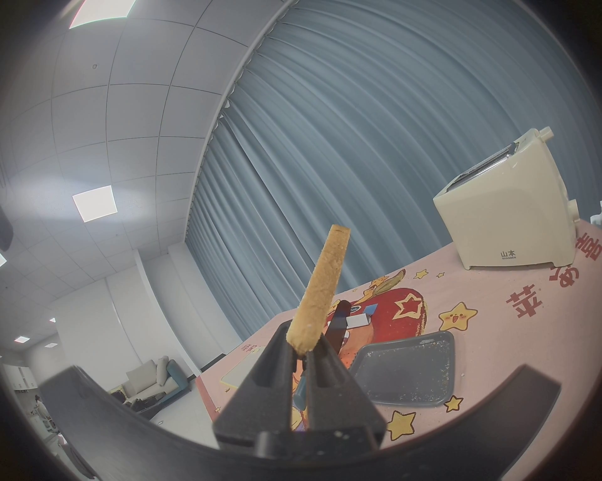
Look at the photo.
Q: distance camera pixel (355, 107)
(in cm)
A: 78.9 cm
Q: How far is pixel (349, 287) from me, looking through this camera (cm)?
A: 115.6 cm
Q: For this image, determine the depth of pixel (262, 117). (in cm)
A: 117.8 cm
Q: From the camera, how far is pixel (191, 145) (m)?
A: 1.608 m
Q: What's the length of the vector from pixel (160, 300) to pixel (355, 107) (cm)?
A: 428.6 cm
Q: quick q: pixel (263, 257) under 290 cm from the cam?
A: yep
